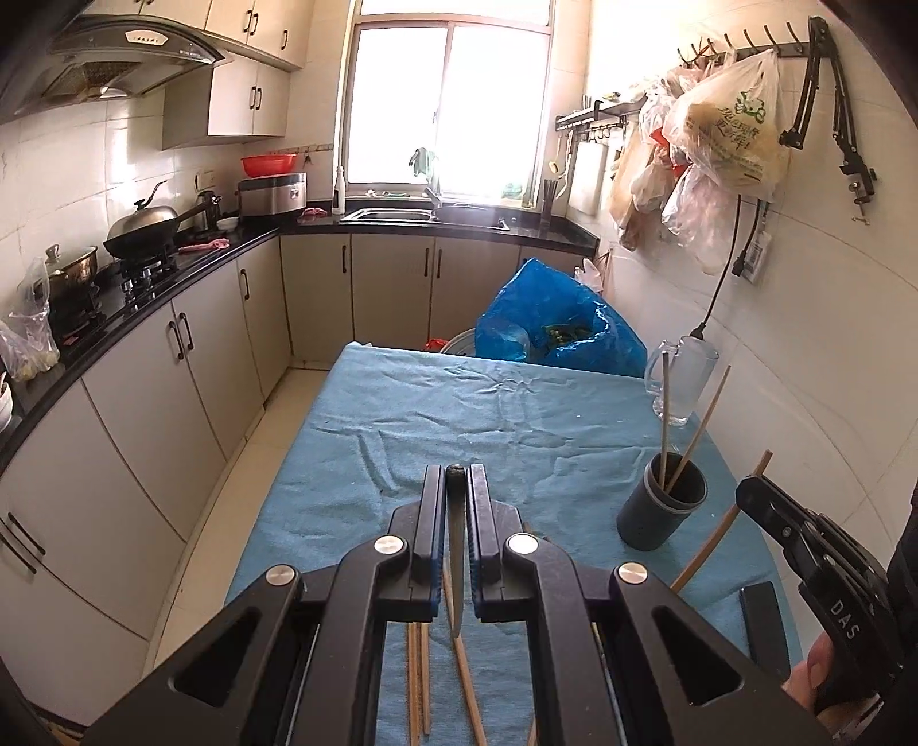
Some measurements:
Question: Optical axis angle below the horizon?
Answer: Approx. 34°

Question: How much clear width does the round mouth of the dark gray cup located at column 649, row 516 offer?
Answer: Approx. 0.071 m

